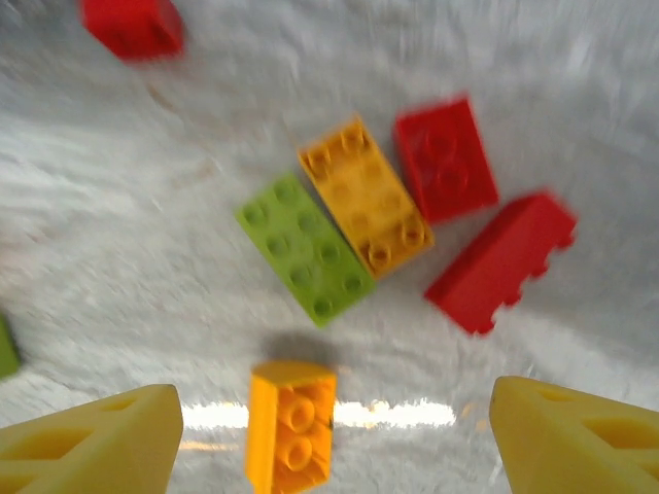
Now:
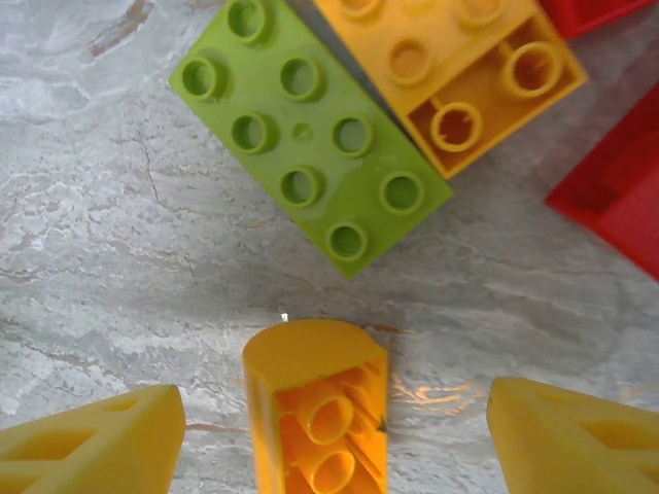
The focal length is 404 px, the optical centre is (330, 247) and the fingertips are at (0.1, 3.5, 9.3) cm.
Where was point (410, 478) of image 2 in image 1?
[340, 478]
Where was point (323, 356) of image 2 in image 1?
[299, 376]
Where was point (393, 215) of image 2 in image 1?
[347, 294]
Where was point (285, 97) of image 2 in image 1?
[298, 231]
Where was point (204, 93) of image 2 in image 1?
[254, 222]
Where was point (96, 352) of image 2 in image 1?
[114, 384]
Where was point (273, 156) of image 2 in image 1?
[287, 259]
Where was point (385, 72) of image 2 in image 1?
[348, 226]
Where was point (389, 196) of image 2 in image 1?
[346, 284]
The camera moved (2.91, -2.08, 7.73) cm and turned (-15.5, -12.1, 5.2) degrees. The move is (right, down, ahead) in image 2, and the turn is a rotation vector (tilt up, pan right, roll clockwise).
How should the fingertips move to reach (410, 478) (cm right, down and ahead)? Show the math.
Same point in image 1: (340, 478)
Lens distortion: small
With the camera's turn undone = (340, 478) rotated by (15.5, 12.1, -5.2) degrees = (437, 349)
Disparity in y = 349 − 478 = -129 px
Pixels from centre = 349 − 247 = 102 px
Depth = (focal length × move down − pixels from centre × move ahead) ÷ disparity = (404 × (-2.08) − 102 × 7.73) ÷ (-129) = (-840.32 − 788.46) ÷ (-129) = -1628.78 ÷ (-129) = 12.6 cm
Right of the camera = (x − centre x) × depth ÷ focal length = (410 − 330) × 12.6 ÷ 404 = 2.5 cm
Down from the camera = (y − centre y) × depth ÷ focal length = (478 − 247) × 12.6 ÷ 404 = 7.2 cm
From the fingertips = (right, down, depth) − fingertips = (2.5, 7.2, 12.6) − (0.1, 3.5, 9.3) = (2.4, 3.7, 3.3) cm
Would the fingertips close on that exact spot? no
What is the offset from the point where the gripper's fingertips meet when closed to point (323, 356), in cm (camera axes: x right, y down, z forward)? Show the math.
Same point in image 1: (299, 376)
Lens distortion: small
With the camera's turn undone = (299, 376) rotated by (15.5, 12.1, -5.2) degrees = (391, 261)
Disparity in y = 261 − 356 = -95 px
Pixels from centre = 261 − 247 = 14 px
Depth = (focal length × move down − pixels from centre × move ahead) ÷ disparity = (404 × (-2.08) − 14 × 7.73) ÷ (-95) = (-840.32 − 108.22) ÷ (-95) = -948.54 ÷ (-95) = 10.0 cm
Right of the camera = (x − centre x) × depth ÷ focal length = (323 − 330) × 10.0 ÷ 404 = -0.2 cm
Down from the camera = (y − centre y) × depth ÷ focal length = (356 − 247) × 10.0 ÷ 404 = 2.7 cm
From the fingertips = (right, down, depth) − fingertips = (-0.2, 2.7, 10.0) − (0.1, 3.5, 9.3) = (-0.3, -0.8, 0.7) cm
Would the fingertips close on that exact spot? maybe
